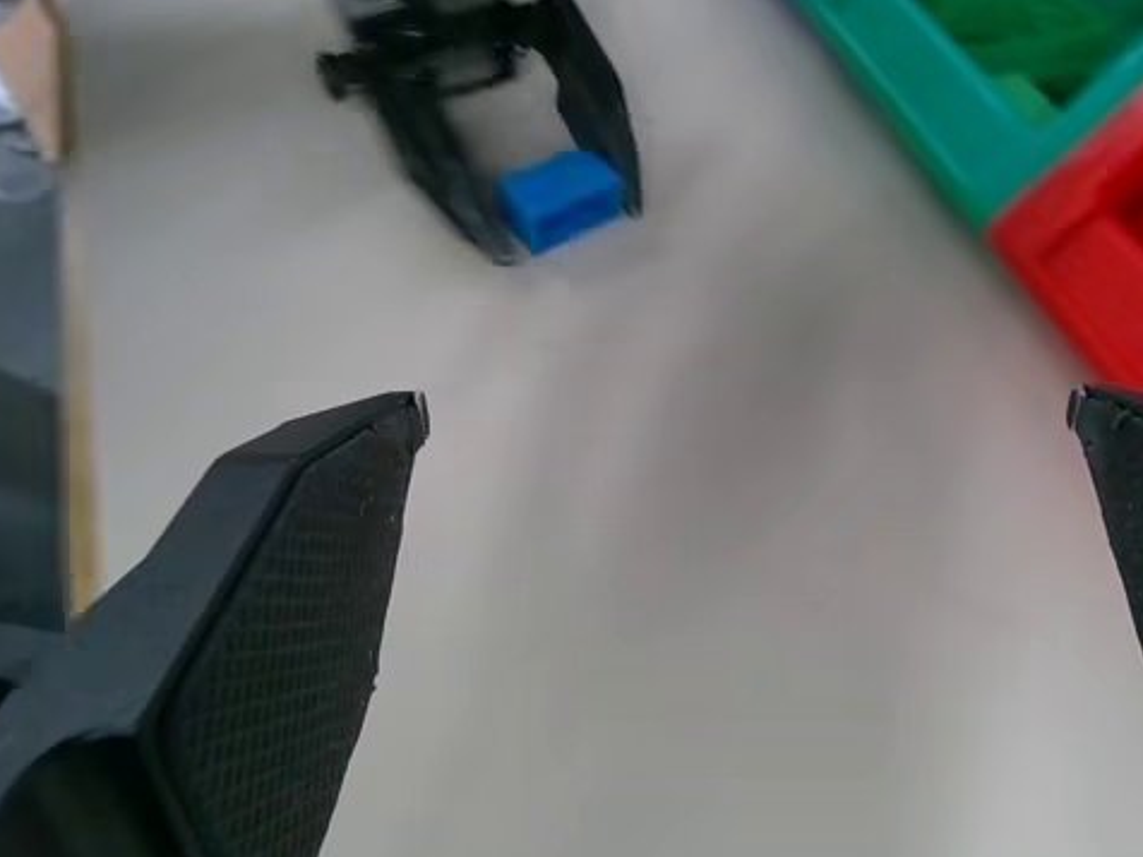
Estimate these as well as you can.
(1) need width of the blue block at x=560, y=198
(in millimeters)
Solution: 23 mm
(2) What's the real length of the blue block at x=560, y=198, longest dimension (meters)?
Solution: 0.033 m
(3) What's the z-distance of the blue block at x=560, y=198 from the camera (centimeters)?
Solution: 26.2 cm
